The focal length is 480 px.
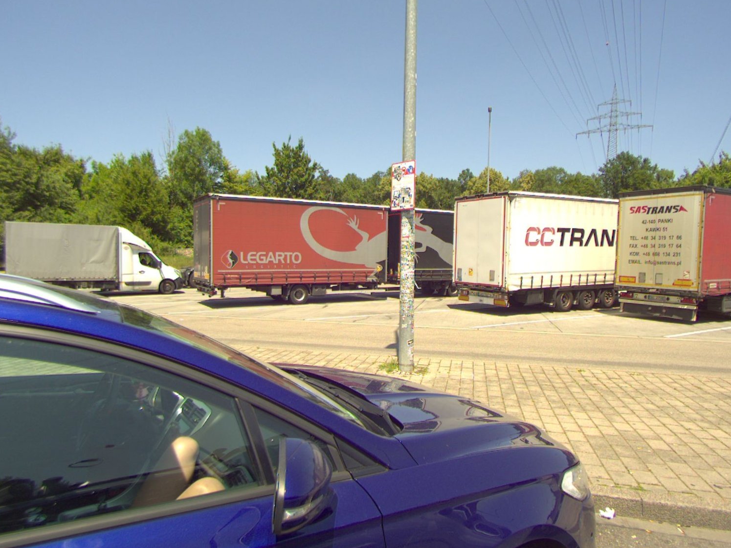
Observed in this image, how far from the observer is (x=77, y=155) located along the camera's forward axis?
44483mm

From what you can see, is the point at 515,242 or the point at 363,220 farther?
the point at 363,220

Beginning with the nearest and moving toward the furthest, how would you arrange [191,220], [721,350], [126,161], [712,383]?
[712,383] → [721,350] → [191,220] → [126,161]

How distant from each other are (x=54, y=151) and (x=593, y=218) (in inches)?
1785

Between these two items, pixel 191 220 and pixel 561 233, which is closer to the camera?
pixel 561 233

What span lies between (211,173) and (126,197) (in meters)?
7.40

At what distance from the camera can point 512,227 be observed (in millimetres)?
16179

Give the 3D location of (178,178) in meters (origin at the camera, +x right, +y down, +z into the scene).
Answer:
(-15.85, -7.78, 39.97)

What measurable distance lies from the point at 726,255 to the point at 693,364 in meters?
9.96

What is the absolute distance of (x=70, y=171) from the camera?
4298 centimetres

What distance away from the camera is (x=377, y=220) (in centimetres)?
2099

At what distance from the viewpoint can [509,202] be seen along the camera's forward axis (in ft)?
52.1

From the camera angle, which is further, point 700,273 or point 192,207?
point 192,207

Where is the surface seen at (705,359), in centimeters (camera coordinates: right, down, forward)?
(586, 142, 861)

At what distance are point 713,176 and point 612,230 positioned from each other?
28.9m

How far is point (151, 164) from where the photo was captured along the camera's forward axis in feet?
146

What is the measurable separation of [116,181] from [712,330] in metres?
37.3

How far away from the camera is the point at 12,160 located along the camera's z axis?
35946 mm

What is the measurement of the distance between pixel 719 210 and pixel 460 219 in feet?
25.5

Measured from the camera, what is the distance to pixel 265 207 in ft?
59.5

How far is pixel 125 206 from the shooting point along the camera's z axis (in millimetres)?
35775

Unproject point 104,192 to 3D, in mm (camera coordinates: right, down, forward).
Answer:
(-22137, -6619, 39758)

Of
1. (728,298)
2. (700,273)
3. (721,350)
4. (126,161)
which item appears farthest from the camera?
(126,161)
